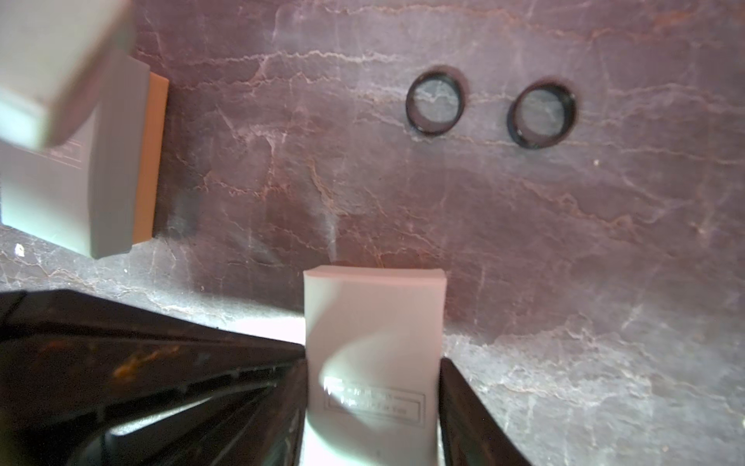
Before approaching the lift-off lid box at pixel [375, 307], the arm must first move 0.002 m to the right and 0.026 m up.
To be level with the lift-off lid box, the gripper must still advance 0.006 m.
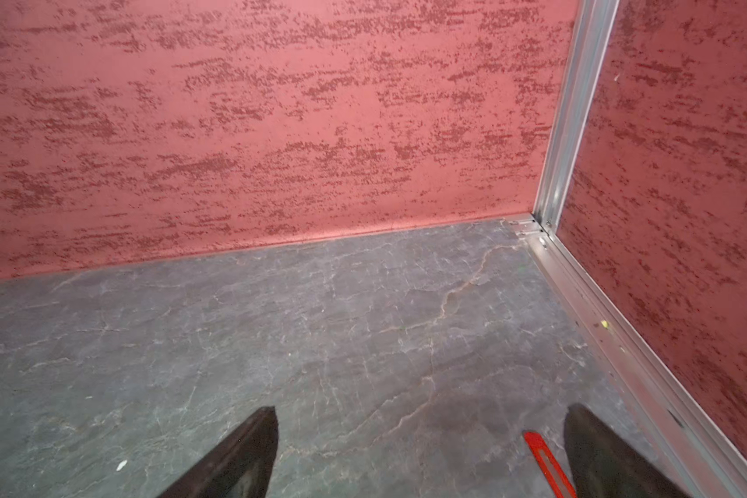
Before approaching the thin red strip at pixel [550, 474], the arm must first move 0.106 m to the right and 0.159 m down.
To be level with the thin red strip at pixel [550, 474], the gripper must still advance 0.075 m.
